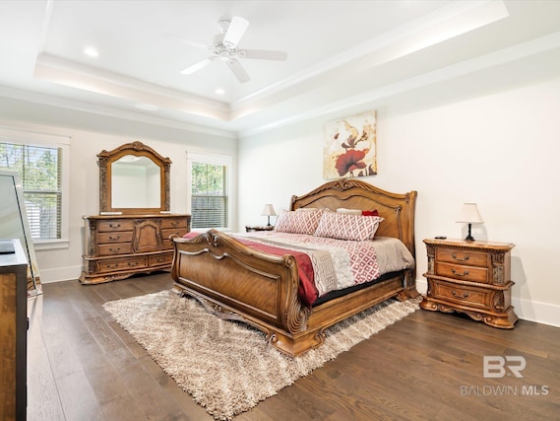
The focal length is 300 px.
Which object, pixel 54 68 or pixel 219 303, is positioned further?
pixel 54 68

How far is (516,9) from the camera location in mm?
2603

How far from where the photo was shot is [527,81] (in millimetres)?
3207

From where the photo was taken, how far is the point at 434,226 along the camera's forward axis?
384 centimetres

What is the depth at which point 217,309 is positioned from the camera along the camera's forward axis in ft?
9.84

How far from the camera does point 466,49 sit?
127 inches

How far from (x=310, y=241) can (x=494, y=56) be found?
9.16ft

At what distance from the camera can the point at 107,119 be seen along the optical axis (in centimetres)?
486

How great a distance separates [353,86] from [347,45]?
60 cm

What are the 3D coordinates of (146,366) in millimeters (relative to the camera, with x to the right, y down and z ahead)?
(-953, 1104, 2115)

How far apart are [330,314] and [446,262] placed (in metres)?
1.47

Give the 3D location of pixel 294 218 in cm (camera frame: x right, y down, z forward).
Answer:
(21, 11, 445)

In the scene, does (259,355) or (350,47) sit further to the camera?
(350,47)

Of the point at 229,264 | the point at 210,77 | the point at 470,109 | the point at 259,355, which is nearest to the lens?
the point at 259,355

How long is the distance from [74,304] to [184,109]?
3.34 metres

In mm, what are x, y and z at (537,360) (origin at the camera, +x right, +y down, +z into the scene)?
(1904, 1107, 2337)

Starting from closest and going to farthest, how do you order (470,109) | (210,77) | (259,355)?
(259,355)
(470,109)
(210,77)

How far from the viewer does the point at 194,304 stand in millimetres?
3370

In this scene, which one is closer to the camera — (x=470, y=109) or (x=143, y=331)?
(x=143, y=331)

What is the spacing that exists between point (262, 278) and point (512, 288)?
8.78ft

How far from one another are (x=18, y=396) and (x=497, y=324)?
3.58 meters

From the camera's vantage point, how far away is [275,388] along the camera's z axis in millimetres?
1886

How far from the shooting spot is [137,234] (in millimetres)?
4707
